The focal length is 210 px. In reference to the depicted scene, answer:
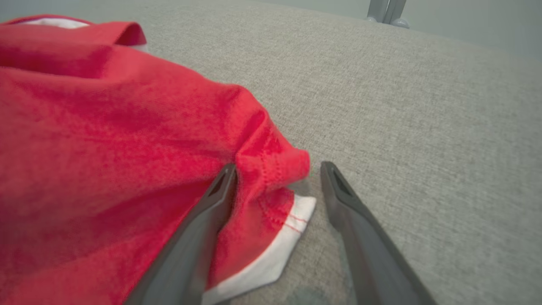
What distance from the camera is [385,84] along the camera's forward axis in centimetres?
14.1

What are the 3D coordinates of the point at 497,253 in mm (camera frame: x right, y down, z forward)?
(93, 42, 79)

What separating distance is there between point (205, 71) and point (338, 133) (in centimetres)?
11.3

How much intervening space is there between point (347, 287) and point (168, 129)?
0.098 metres

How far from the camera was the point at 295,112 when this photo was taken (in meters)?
0.130

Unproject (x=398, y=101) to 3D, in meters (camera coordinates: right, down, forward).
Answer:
(0.081, -0.031, 0.131)

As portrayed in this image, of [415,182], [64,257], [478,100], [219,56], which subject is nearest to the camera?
[64,257]

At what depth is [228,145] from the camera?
0.101 m

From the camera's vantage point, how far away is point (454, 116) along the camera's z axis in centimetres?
12.1

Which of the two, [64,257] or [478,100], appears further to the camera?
[478,100]

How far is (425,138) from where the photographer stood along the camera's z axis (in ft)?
0.371

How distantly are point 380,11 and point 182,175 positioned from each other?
0.561 m

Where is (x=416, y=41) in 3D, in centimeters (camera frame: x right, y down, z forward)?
(12.8, -9.7, 17.8)

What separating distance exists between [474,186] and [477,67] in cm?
11.5

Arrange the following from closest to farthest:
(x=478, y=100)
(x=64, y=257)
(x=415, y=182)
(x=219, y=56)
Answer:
(x=64, y=257) → (x=415, y=182) → (x=478, y=100) → (x=219, y=56)

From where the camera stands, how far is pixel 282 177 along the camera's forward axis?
0.087 m

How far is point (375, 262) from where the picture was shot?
0.198 feet

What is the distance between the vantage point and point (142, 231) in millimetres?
85

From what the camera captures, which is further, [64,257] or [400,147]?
[400,147]

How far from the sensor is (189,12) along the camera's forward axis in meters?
0.243

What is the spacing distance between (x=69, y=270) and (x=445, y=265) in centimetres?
14.5

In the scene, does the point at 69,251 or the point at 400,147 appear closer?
the point at 69,251

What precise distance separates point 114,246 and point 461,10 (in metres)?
0.610
